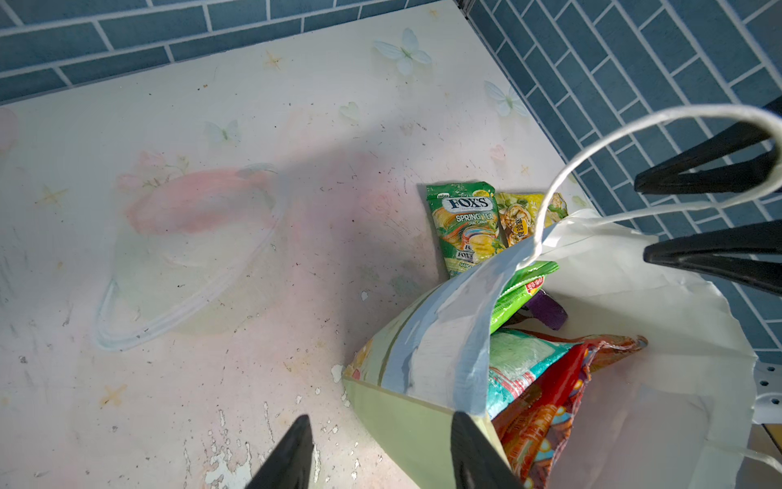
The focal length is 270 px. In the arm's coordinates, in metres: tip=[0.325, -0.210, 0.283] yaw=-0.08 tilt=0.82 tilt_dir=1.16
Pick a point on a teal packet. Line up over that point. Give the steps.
Teal packet: at (511, 364)
Spot straight below the gripper: (311, 370)
Error right in the image ≈ 0.132 m
Error up in the image ≈ 0.010 m
Image right, in the arm's axes = (cos(yaw), sin(yaw)) = (cos(-0.08), sin(-0.08)) = (0.997, -0.080)
Image up, in the arm's axes = (-sin(yaw), cos(yaw)) = (0.080, 0.997)
Move = error right · image right + error up · image up = 0.132 · (0.997, -0.080) + 0.010 · (0.080, 0.997) = (0.132, -0.001) m
Target = tip + move = (0.325, -0.210) + (0.132, -0.001) = (0.457, -0.211) m
Length of the move = √(0.132² + (-0.001)²) = 0.132 m
Lined up before moving (within 0.02 m)? 0.132 ≥ 0.02, so no
